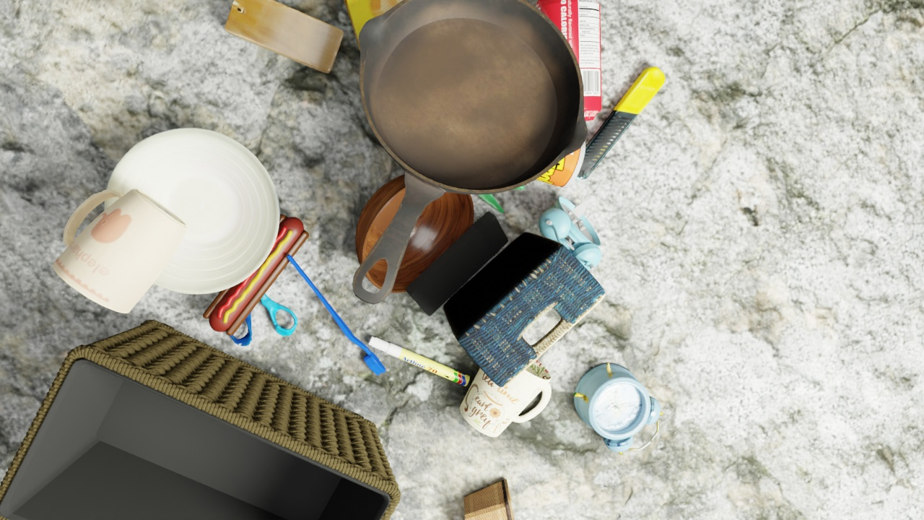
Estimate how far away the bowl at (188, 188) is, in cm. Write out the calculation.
Opposite edges: (159, 132), (237, 284)
Actual size across the view: about 18.7 cm
Apparent size = sqrt((237 - 159)^2 + (284 - 132)^2) = 171 px
Focal length: about 660 px
Distance = focal length * actual size / apparent size = 660 * 18.7 / 171 = 72.2 cm
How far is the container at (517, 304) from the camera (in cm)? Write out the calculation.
Opposite edges: (466, 352), (573, 254)
Actual size across the view: about 15.9 cm
Apparent size = sqrt((573 - 466)^2 + (352 - 254)^2) = 145 px
Distance = focal length * actual size / apparent size = 660 * 15.9 / 145 = 72.4 cm
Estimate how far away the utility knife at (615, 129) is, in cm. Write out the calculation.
Opposite edges: (661, 70), (577, 176)
Actual size across the view: about 16.2 cm
Apparent size = sqrt((661 - 577)^2 + (176 - 70)^2) = 135 px
Distance = focal length * actual size / apparent size = 660 * 16.2 / 135 = 79.2 cm
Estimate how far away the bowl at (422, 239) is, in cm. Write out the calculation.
Opposite edges: (362, 299), (468, 194)
Actual size across the view: about 16.8 cm
Apparent size = sqrt((468 - 362)^2 + (299 - 194)^2) = 149 px
Distance = focal length * actual size / apparent size = 660 * 16.8 / 149 = 74.4 cm
